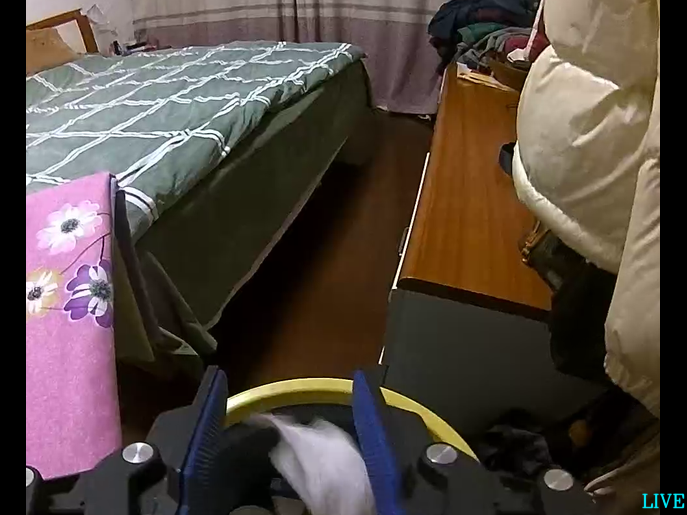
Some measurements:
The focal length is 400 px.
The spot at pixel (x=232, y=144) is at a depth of 37 inches.
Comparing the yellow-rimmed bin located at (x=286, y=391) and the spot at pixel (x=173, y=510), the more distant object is the yellow-rimmed bin located at (x=286, y=391).
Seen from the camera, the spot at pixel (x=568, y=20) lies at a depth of 8 inches.
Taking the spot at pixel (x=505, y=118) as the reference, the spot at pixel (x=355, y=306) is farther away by 8 inches.
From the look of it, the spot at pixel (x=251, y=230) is 41 inches from the camera.
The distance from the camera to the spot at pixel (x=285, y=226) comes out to 49 inches.
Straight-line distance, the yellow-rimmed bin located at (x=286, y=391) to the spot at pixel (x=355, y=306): 43 inches.
